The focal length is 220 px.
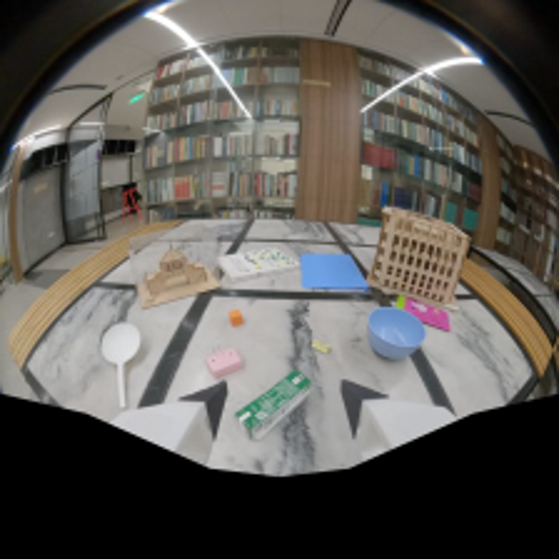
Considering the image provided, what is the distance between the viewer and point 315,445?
26.7 cm

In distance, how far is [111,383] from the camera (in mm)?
318

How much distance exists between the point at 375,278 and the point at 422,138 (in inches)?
95.30

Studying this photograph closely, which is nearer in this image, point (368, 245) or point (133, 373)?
point (133, 373)

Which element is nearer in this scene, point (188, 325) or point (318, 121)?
point (188, 325)

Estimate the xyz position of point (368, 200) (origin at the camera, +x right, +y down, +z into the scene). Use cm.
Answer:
(105.8, -96.0, 233.8)

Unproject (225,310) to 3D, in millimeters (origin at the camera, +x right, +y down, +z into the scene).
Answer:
(-152, 84, 602)

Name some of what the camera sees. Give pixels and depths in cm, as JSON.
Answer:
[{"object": "marble table", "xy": [300, 318], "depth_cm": 58.2}, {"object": "pink card", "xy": [430, 315], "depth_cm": 57.4}, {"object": "blue book", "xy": [333, 270], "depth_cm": 84.2}, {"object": "small yellow clip", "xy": [320, 345], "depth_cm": 47.6}, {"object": "white spoon", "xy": [121, 345], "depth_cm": 39.6}, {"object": "blue bowl", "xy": [395, 333], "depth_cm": 49.3}]

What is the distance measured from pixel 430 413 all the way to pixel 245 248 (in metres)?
1.06

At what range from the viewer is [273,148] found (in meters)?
2.13

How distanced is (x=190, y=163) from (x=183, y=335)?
8.065ft

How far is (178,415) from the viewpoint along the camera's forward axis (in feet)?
0.25

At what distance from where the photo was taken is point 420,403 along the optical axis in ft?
1.03

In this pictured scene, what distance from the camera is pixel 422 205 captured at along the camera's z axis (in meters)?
2.30

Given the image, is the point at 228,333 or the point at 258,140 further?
the point at 258,140

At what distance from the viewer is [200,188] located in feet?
7.56

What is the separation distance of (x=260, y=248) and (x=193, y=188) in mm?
1800

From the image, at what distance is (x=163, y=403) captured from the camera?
315 millimetres
